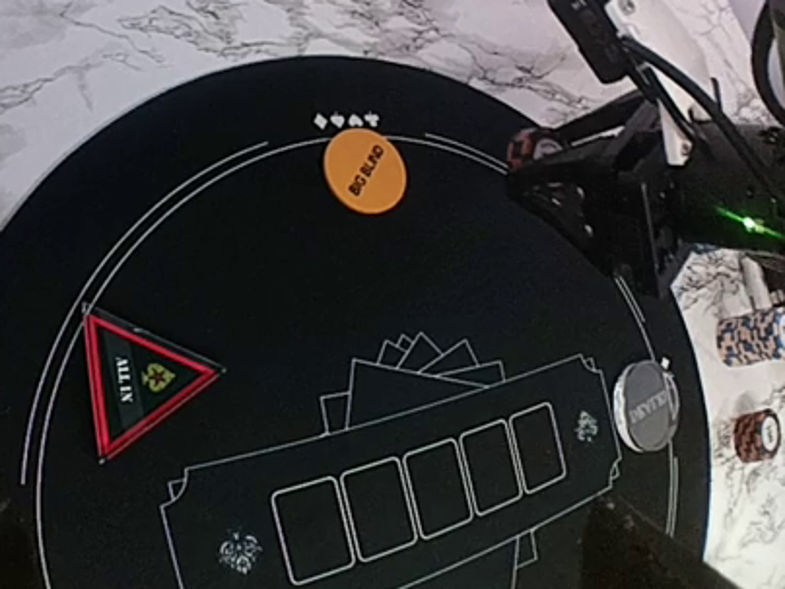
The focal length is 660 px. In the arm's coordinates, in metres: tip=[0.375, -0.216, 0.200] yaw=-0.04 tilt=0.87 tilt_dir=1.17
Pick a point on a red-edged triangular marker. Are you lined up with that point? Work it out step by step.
Red-edged triangular marker: pixel (142, 378)
Where the gripper would land, going straight down: (133, 483)
Gap right in the picture ≈ 0.003 m
Gap up in the picture ≈ 0.046 m
Picture right, in the arm's axes = (cos(yaw), sin(yaw)) = (cos(-0.04), sin(-0.04)) = (0.999, -0.040)
Picture up, in the arm's axes = (-sin(yaw), cos(yaw)) = (0.040, 0.999)
Move = gap right * picture right + gap up * picture up = 0.003 * (0.999, -0.040) + 0.046 * (0.040, 0.999) = (0.005, 0.046) m
New position = tip + move = (0.375, -0.216) + (0.005, 0.046) = (0.380, -0.170) m
Distance to move = sqrt(0.005^2 + 0.046^2) = 0.046 m
Lined up (within 0.02 m)? 0.046 >= 0.02, so no
